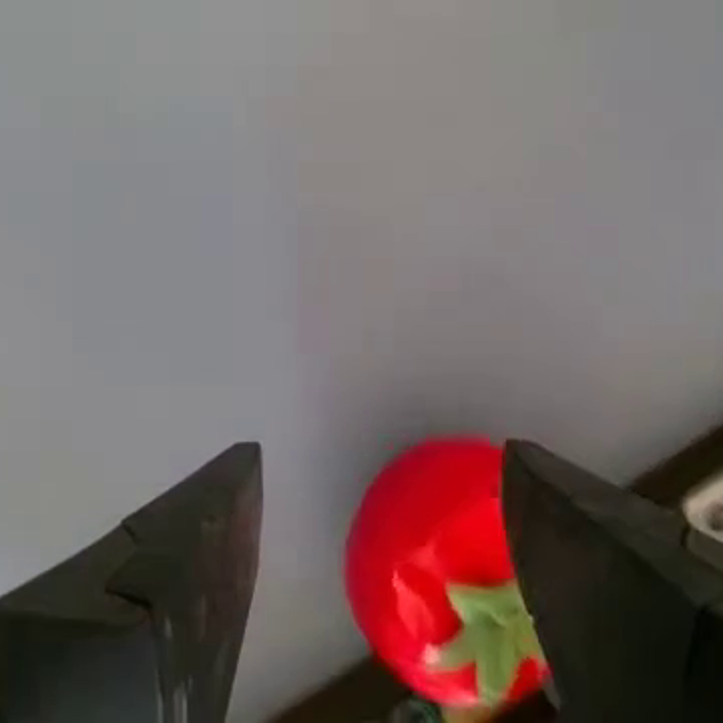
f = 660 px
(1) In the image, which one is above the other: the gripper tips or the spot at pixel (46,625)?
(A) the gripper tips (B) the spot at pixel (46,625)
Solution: A
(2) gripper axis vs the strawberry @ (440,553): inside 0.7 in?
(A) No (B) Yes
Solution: A
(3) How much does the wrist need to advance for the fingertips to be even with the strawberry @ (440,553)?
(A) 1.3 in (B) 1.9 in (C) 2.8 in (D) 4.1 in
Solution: A
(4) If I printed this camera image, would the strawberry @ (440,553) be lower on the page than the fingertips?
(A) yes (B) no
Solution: A
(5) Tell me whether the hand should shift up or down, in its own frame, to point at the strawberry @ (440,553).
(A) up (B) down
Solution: B
